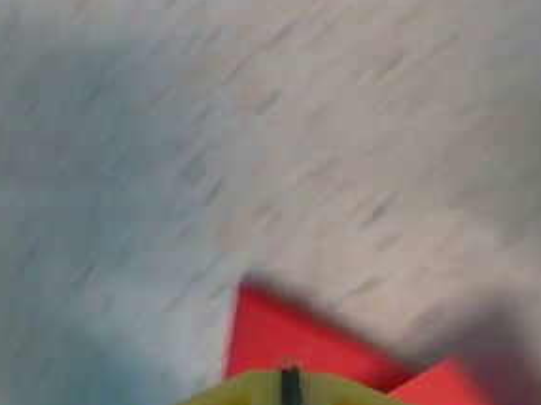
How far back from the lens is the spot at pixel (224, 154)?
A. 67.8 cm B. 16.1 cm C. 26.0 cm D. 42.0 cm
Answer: B. 16.1 cm
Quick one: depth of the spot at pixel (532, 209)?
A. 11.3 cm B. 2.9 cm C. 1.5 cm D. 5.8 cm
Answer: A. 11.3 cm
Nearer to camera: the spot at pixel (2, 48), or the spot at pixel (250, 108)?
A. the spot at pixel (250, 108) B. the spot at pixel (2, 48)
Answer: A. the spot at pixel (250, 108)
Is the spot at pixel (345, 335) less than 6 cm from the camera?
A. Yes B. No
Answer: B. No
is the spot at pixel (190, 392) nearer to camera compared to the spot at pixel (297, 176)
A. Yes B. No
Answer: B. No
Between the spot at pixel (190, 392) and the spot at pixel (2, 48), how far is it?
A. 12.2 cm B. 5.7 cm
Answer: A. 12.2 cm
